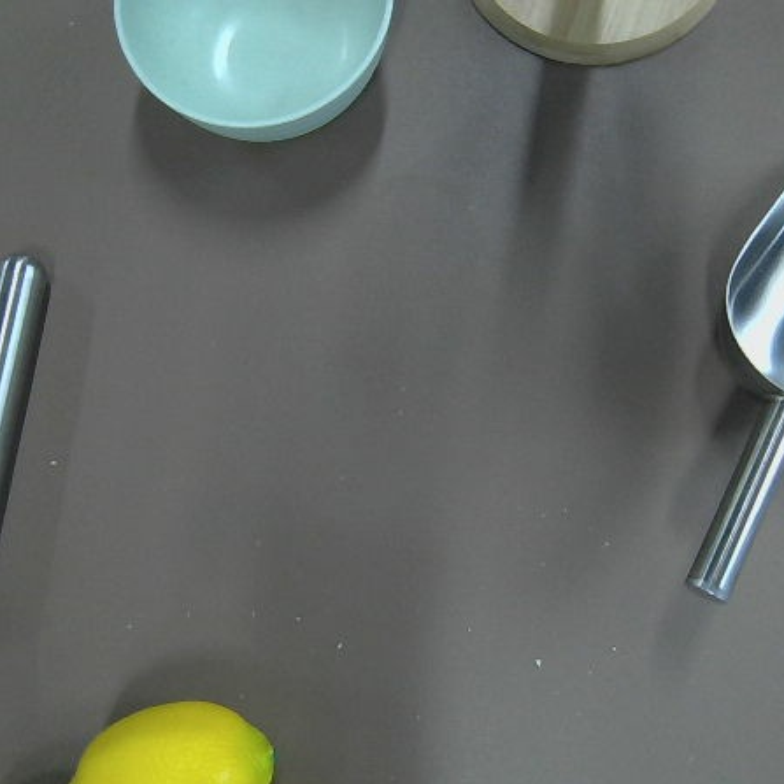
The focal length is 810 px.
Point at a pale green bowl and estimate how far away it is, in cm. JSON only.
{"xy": [255, 62], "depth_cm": 43.4}
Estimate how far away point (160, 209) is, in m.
0.433
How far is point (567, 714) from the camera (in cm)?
38.9
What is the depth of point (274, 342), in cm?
42.1
